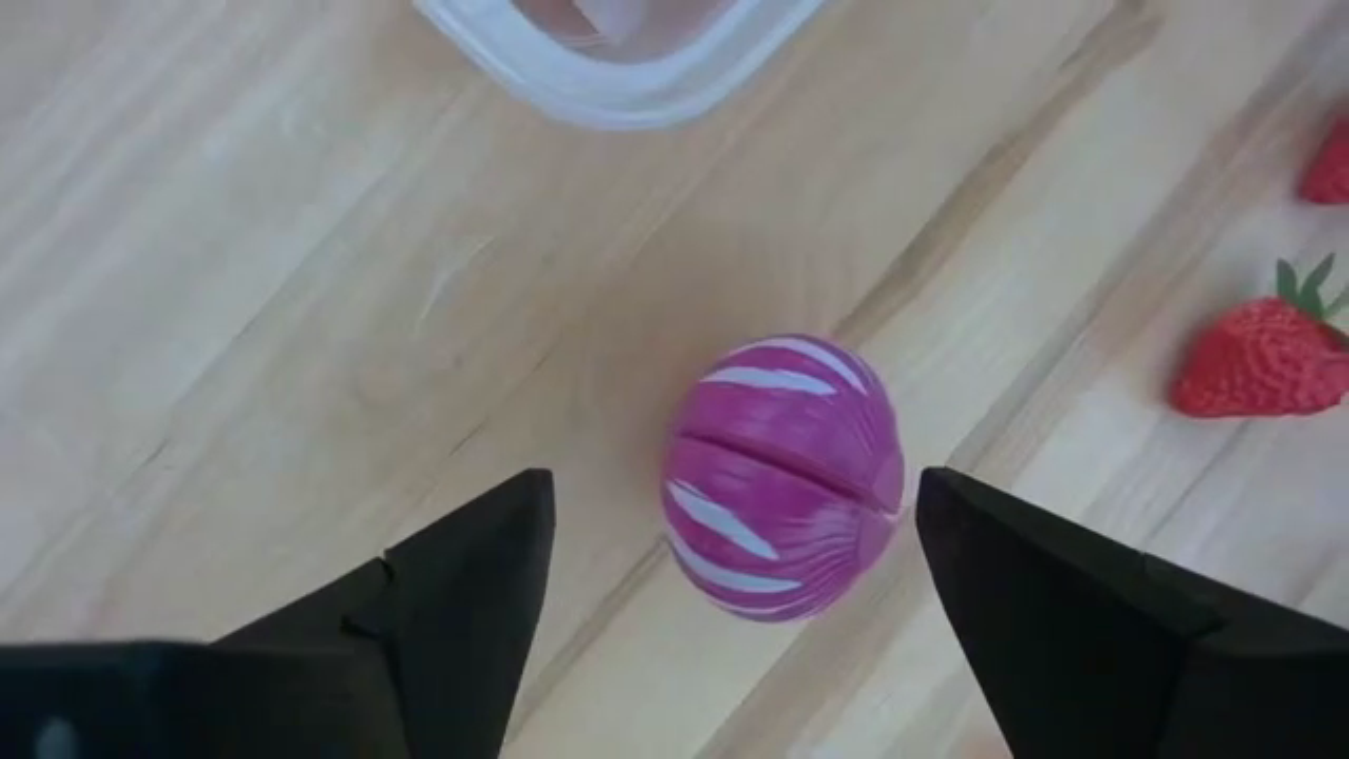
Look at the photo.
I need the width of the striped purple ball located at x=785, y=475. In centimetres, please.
4.3 cm.
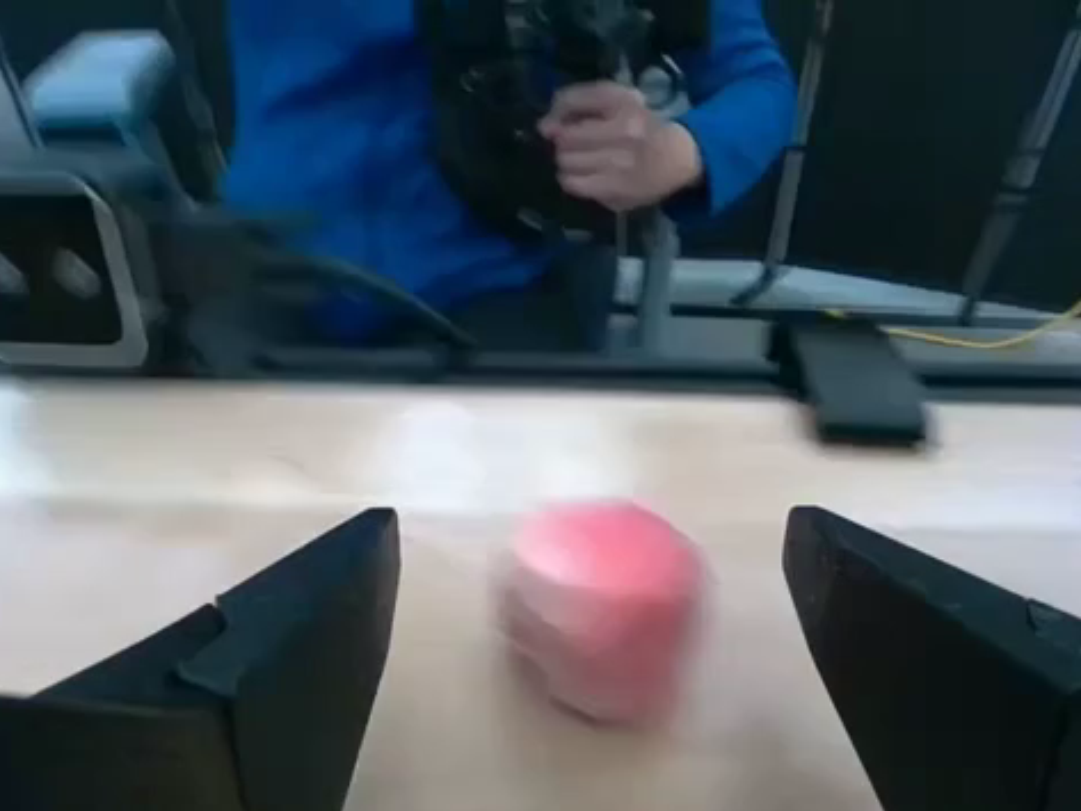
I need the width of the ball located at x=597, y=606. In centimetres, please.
2.8 cm.
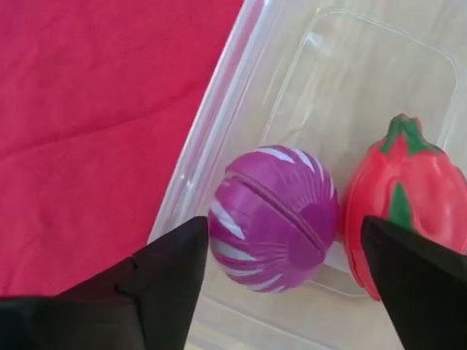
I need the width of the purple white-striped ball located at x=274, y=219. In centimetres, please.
4.5 cm.
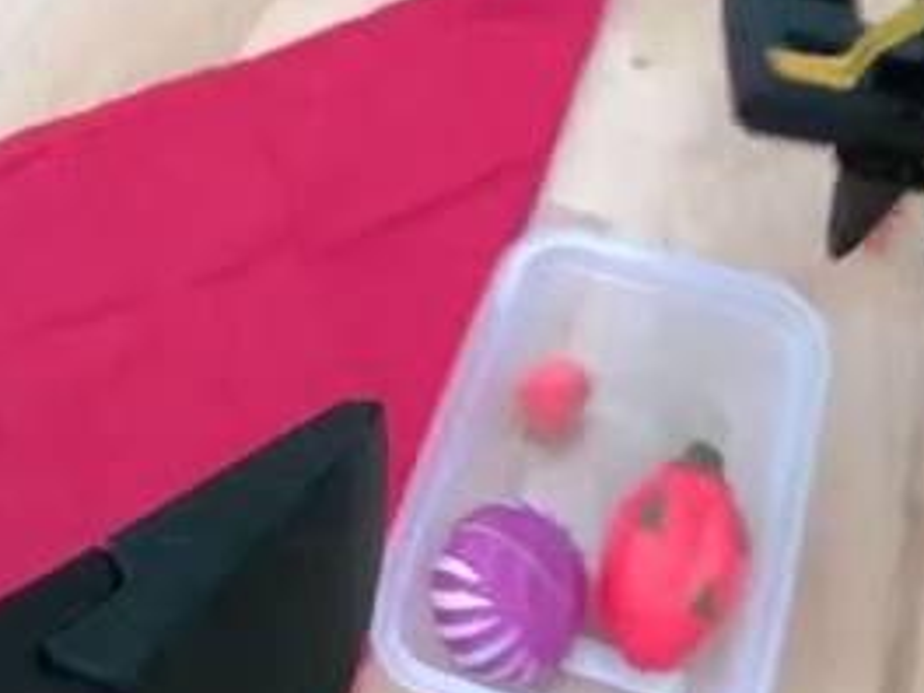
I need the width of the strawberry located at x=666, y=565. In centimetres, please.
4.8 cm.
